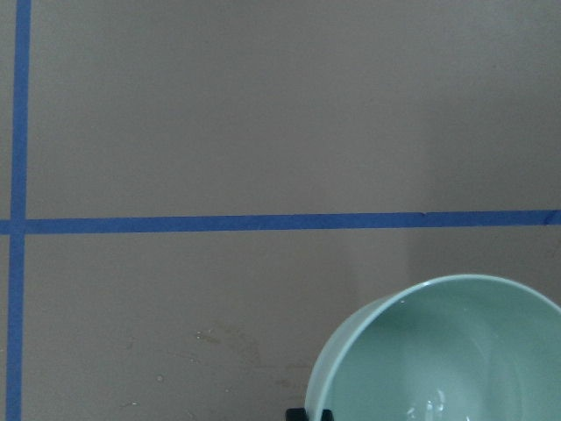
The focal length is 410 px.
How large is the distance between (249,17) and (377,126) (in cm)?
10.6

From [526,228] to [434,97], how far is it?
10.1cm

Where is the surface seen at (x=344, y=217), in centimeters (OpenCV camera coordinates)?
(3.9, 0.3, 24.8)

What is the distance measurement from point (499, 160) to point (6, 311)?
308 millimetres

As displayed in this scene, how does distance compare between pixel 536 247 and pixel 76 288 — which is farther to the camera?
pixel 536 247

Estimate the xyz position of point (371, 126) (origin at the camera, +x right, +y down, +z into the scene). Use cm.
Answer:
(5.7, -5.4, 25.5)

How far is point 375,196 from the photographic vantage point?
251 millimetres

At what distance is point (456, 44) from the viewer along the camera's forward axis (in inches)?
10.45

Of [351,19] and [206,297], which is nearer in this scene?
[206,297]

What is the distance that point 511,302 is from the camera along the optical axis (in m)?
0.19

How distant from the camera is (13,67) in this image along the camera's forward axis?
24.4 cm

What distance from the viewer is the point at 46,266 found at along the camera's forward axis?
23.3 centimetres

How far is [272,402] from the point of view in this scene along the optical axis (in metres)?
0.23

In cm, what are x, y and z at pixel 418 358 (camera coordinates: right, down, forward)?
(7.3, 7.7, 21.5)

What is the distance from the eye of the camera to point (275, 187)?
0.810ft

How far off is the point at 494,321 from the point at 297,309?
103mm

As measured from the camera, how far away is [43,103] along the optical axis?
0.798ft

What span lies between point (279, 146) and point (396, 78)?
8.8 centimetres

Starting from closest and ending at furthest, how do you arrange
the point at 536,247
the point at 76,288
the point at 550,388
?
the point at 550,388 → the point at 76,288 → the point at 536,247

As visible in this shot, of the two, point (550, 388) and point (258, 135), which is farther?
point (258, 135)

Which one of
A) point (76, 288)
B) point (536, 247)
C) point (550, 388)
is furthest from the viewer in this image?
point (536, 247)

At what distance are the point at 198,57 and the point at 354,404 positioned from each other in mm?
219

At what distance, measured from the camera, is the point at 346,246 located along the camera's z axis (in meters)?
0.25
